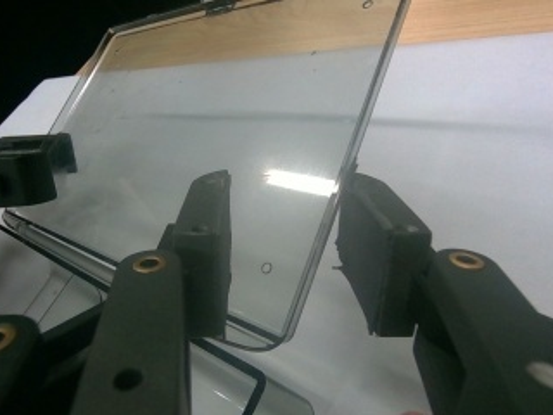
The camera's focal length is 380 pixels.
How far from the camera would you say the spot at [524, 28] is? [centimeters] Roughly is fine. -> Approximately 20 cm.
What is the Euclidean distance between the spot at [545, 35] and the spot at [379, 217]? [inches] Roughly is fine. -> Roughly 6 in in a straight line.
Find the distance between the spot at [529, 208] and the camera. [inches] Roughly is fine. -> Close to 5 in.
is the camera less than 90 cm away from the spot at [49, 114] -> Yes.
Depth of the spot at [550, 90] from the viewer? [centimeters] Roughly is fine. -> Roughly 15 cm from the viewpoint.
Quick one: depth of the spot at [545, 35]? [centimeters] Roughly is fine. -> About 16 cm from the camera.
